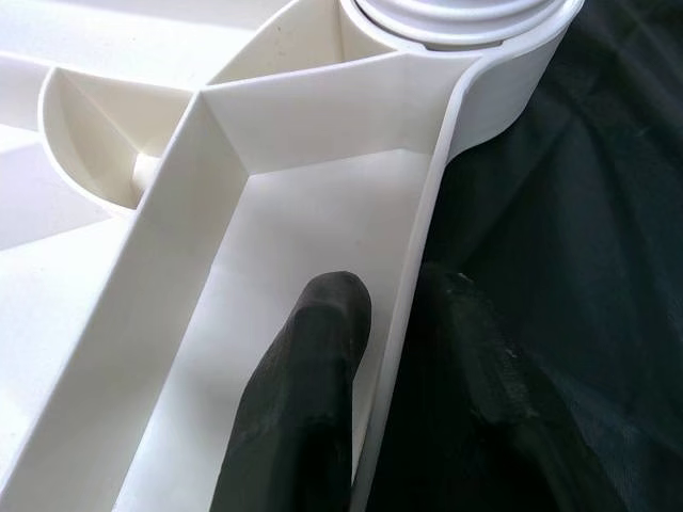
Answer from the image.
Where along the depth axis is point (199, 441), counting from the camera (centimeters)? 11.1
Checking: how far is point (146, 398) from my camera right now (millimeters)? 114
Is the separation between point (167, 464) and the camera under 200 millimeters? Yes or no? Yes.
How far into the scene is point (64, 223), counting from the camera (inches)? 5.7
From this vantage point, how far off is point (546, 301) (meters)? 0.113
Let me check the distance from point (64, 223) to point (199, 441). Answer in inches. 3.5
